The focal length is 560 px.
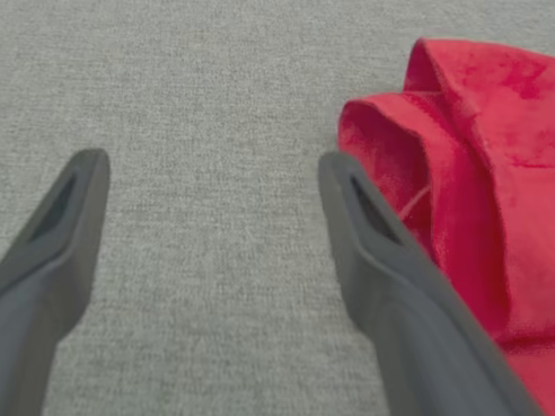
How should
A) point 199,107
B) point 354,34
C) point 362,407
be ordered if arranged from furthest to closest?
point 354,34 → point 199,107 → point 362,407

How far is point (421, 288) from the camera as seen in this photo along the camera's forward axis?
77 mm

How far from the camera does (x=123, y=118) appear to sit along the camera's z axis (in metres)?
0.188

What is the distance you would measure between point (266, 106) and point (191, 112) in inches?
1.10

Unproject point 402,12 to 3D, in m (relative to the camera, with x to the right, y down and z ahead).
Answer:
(0.059, -0.092, 0.256)

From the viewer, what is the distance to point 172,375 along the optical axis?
5.36 inches

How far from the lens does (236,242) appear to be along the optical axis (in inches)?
6.34

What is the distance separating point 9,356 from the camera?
0.067 meters

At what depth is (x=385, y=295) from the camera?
0.262 feet

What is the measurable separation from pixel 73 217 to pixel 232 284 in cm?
7.4

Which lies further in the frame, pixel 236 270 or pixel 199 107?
pixel 199 107

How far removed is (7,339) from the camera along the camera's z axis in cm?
6.8

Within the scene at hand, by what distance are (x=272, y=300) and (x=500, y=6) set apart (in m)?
0.204

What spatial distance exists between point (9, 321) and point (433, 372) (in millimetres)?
52

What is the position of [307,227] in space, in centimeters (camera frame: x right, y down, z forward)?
(0.9, 0.5, 16.8)

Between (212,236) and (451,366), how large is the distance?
3.98 inches

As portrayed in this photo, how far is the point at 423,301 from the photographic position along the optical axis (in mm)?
76

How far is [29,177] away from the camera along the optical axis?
0.167m

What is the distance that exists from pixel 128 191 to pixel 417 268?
11.0cm

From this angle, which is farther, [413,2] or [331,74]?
[413,2]

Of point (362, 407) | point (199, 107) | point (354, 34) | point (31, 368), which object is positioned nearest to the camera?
point (31, 368)

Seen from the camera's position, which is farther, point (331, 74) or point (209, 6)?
point (209, 6)

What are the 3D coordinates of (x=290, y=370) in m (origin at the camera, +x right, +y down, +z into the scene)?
(0.003, 0.039, 0.141)
